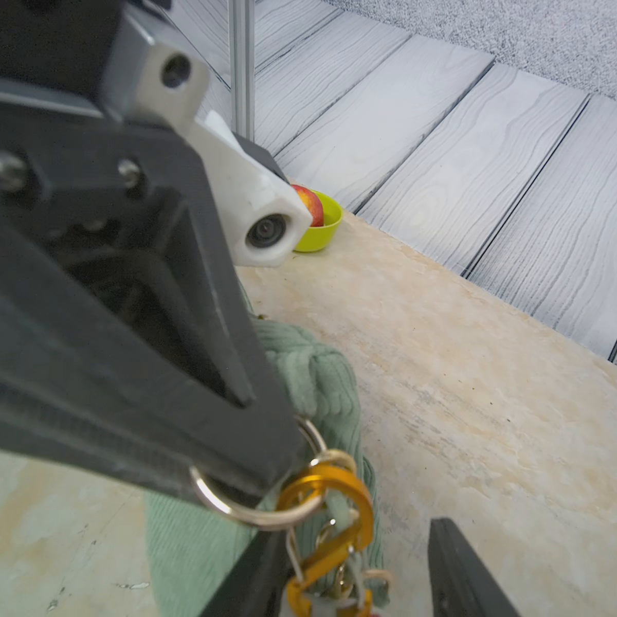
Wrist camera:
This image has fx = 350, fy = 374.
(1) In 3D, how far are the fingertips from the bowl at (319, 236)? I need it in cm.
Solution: I'd put it at 37.9 cm.
